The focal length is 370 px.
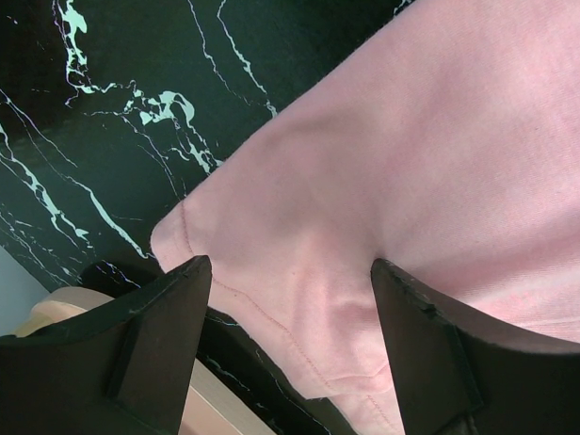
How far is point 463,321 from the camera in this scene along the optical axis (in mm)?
84

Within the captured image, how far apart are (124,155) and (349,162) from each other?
0.116 m

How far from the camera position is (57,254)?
0.266 meters

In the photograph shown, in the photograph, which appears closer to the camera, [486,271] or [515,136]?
[515,136]

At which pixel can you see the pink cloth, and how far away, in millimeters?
(445, 180), 115 millimeters

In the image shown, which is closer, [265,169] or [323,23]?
[323,23]

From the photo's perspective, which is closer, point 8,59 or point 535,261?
point 535,261

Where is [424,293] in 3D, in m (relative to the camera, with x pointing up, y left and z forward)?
(-0.022, -0.039, 0.105)

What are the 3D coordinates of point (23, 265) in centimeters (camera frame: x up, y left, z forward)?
(-3.9, 21.8, 30.0)

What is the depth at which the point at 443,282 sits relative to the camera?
13.2cm

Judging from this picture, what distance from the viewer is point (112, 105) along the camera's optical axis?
16.7 centimetres

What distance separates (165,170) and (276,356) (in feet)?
0.356

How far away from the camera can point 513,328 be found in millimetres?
81

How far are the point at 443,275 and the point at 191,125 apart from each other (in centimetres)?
11.6

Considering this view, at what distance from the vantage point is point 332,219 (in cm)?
14.0

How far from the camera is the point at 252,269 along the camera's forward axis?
163mm

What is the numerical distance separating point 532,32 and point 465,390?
8.7 cm

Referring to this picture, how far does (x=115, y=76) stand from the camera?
158mm
